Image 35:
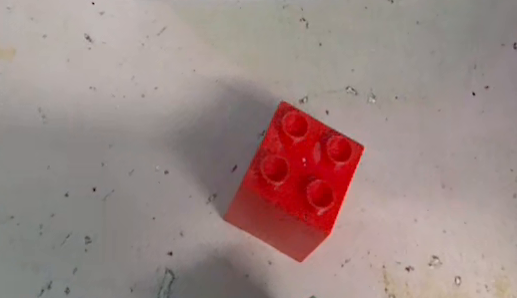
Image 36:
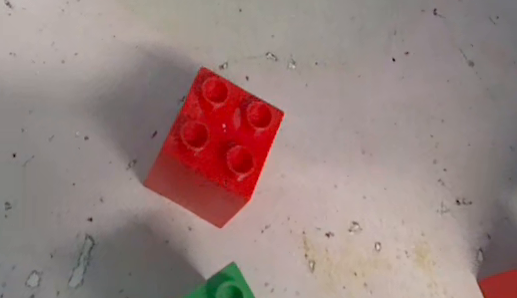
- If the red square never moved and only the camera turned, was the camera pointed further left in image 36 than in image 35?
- no
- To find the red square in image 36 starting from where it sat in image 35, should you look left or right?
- left
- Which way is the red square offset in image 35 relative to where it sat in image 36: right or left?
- right
